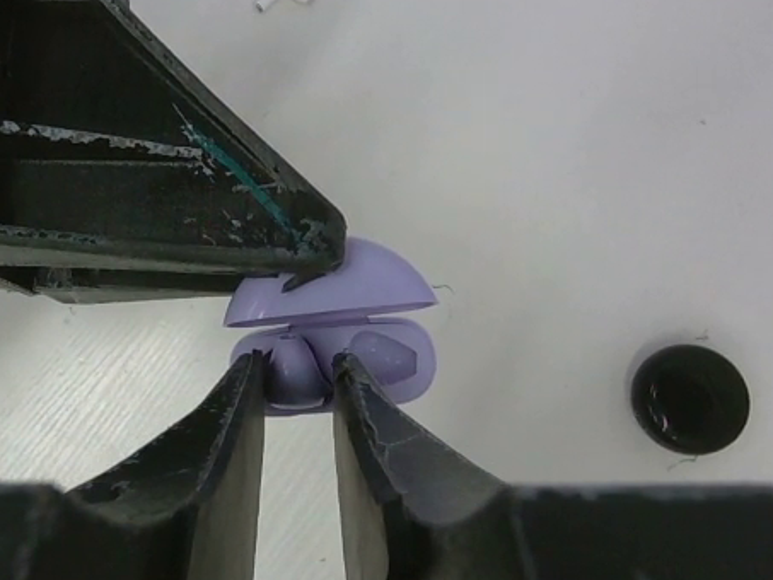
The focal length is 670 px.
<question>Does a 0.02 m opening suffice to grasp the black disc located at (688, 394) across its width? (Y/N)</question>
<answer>N</answer>
